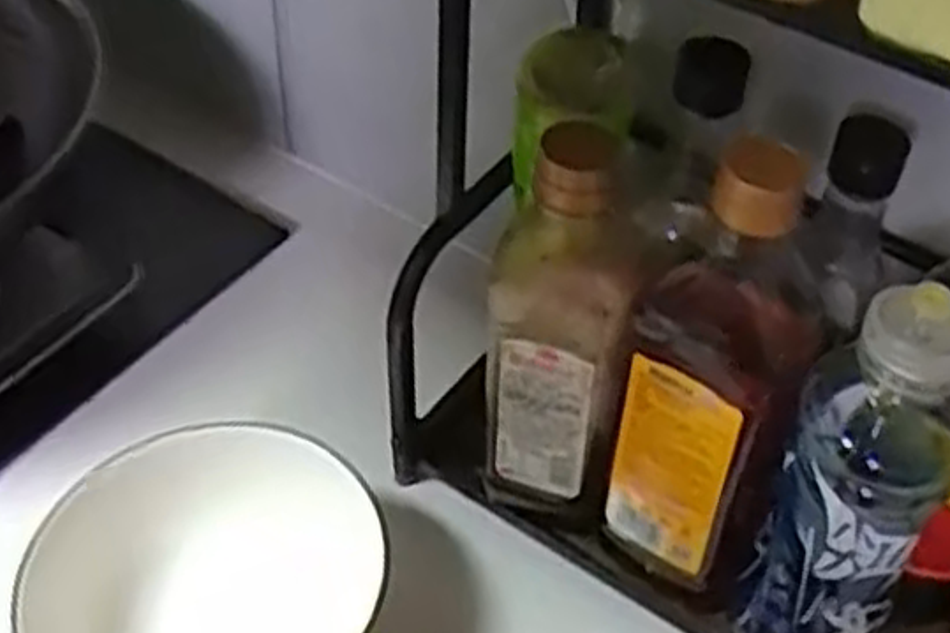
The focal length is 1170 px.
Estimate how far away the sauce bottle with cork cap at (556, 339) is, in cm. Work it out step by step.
Edge pixels: (605, 127), (506, 501)
Real span ~ 17.7 cm
Apparent span = sqrt((605 - 506)**2 + (501 - 127)**2) = 387 px
Distance = focal length * real span / apparent span = 1170 * 17.7 / 387 = 53.5 cm
